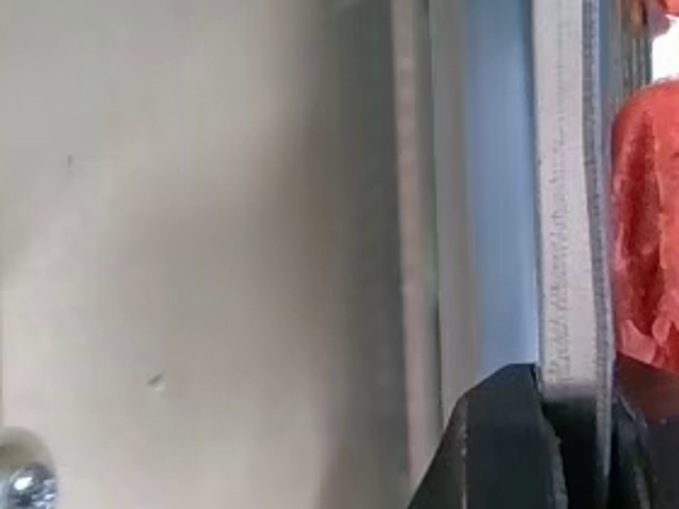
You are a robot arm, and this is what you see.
Query: Depth check: which is nearer the camera, the spot at column 105, row 224 or the spot at column 508, row 483?
Result: For the spot at column 105, row 224 versus the spot at column 508, row 483, closer to the camera is the spot at column 508, row 483.
Query: What is the distance between the spot at column 105, row 224 and the spot at column 464, row 476, measured point to point, in inches?
Result: The distance separating the spot at column 105, row 224 and the spot at column 464, row 476 is roughly 6 in.
Query: What's the camera's distance to the spot at column 622, row 173, in inches?
Result: The depth of the spot at column 622, row 173 is 4 in.
Query: what is distance of the spot at column 619, row 161 to the camera
[inches]
Result: The camera's distance to the spot at column 619, row 161 comes out to 4 in.
Query: Compute the norm of the vector from the spot at column 549, row 132 to the spot at column 622, row 173. [inches]
Result: The straight-line distance between the spot at column 549, row 132 and the spot at column 622, row 173 is 1 in.
Query: At what distance from the camera does the spot at column 549, row 132 appear, in inches?
Result: Along the camera's viewing axis, the spot at column 549, row 132 is 3 in out.
Query: What's the depth of the spot at column 558, row 495 in this frame, in inches?
Result: The distance from the camera to the spot at column 558, row 495 is 3 in.
Query: If you stretched a string from the spot at column 508, row 483 straight to the spot at column 619, row 161, how long would it be, in inches?
Result: Straight-line distance, the spot at column 508, row 483 to the spot at column 619, row 161: 2 in.
